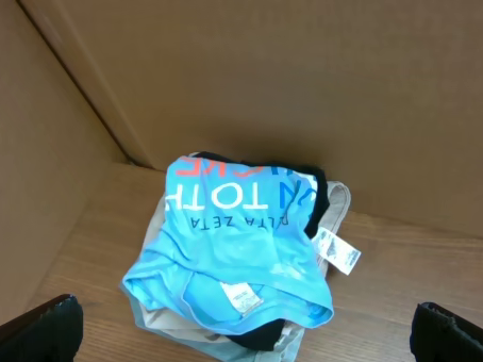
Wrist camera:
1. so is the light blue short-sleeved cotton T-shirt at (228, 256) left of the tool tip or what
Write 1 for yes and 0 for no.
1
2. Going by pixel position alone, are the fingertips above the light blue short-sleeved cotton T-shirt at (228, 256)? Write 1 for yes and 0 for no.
0
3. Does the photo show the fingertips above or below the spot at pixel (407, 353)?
above
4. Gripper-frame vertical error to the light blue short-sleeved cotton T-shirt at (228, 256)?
down: 0.169 metres
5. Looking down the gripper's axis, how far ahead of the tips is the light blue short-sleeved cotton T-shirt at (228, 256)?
approx. 0.255 metres
